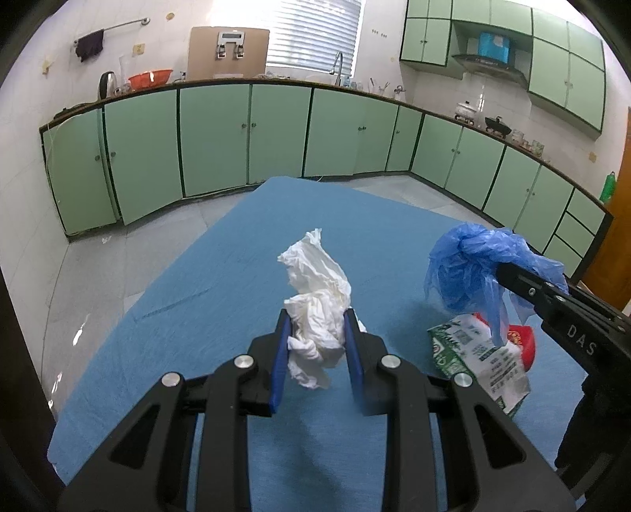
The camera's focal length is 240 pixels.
Camera-to-flattened green-and-white printed carton @ <477, 358> range? Reply in plain English. The picture puts the flattened green-and-white printed carton @ <477, 358> at a depth of 14.6 centimetres.
Report the depth difference of the green kitchen cabinets @ <213, 134> with respect to the grey tiled floor @ <118, 252>. Reply in plain English. Seen from the camera, the green kitchen cabinets @ <213, 134> lie further off than the grey tiled floor @ <118, 252> by about 23.2 centimetres.
What's the camera depth reading for the crumpled blue plastic bag @ <465, 268>? Reply in plain English. The estimated depth of the crumpled blue plastic bag @ <465, 268> from the camera is 15.9 centimetres.
I'm wondering how far the blue cloth-covered tabletop @ <197, 315> is from the flattened green-and-white printed carton @ <477, 358>. Reply in plain English. The actual distance between the flattened green-and-white printed carton @ <477, 358> and the blue cloth-covered tabletop @ <197, 315> is close to 23.8 centimetres.
What is the distance between the camera and the crumpled white paper tissue @ <316, 315>? Reply in plain English. As far as I can tell, the crumpled white paper tissue @ <316, 315> is 10.7 centimetres from the camera.
What's the camera depth reading for the blue cloth-covered tabletop @ <197, 315>? Reply in plain English. The blue cloth-covered tabletop @ <197, 315> sits 19.4 centimetres from the camera.
What's the range from the camera to the point at <359, 429>? Reply in plain English. The depth of the point at <359, 429> is 13.6 centimetres.
